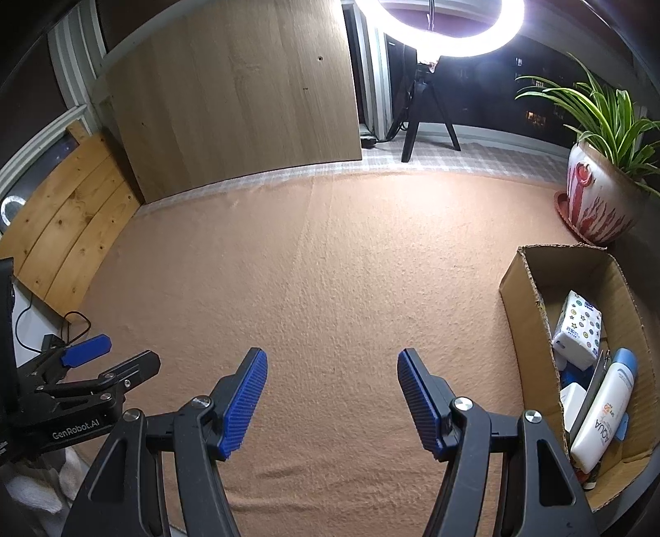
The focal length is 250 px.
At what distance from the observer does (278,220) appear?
0.359 metres

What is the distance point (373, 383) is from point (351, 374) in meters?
0.022

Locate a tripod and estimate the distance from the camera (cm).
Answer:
(412, 126), 37.4 cm

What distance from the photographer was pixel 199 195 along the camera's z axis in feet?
1.538

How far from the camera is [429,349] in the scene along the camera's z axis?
220 millimetres

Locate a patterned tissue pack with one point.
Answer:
[578,331]

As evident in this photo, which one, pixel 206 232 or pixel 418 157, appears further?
pixel 418 157

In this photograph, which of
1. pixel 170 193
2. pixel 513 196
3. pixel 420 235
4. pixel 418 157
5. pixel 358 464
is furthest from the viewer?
pixel 170 193

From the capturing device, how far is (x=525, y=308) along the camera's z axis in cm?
18.0

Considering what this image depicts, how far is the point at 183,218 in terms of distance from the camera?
0.421m

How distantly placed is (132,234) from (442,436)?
646mm

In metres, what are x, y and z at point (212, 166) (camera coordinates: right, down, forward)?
(-0.254, -0.255, 0.458)

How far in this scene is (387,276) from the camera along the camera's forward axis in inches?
10.78

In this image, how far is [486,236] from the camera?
0.938 feet

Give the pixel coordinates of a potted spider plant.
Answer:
(594,194)

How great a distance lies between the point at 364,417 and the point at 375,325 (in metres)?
0.090

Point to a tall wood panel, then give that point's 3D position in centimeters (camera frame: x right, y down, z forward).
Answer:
(239, 103), at (-17.1, -34.1, 36.4)

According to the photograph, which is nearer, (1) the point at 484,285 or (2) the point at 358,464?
(2) the point at 358,464

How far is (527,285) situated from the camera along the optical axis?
0.175 metres

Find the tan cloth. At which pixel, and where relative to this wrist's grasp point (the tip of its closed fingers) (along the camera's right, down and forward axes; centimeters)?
[330,269], offset (-0.2, -5.6, 16.3)

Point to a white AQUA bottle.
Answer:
[602,413]

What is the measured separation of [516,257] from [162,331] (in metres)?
0.415

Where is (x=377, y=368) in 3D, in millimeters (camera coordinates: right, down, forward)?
(42, 74, 219)
